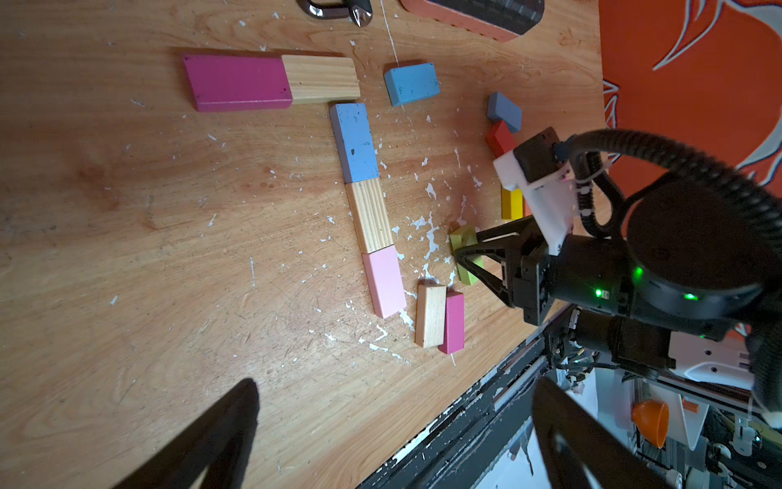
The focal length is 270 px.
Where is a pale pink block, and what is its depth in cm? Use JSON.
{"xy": [384, 282], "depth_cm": 25.3}
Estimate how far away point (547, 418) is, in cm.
8.6
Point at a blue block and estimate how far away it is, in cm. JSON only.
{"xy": [354, 142], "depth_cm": 23.3}
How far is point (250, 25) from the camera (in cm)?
19.8
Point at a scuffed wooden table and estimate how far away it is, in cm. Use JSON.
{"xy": [148, 211], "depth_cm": 16.8}
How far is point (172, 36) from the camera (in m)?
0.173
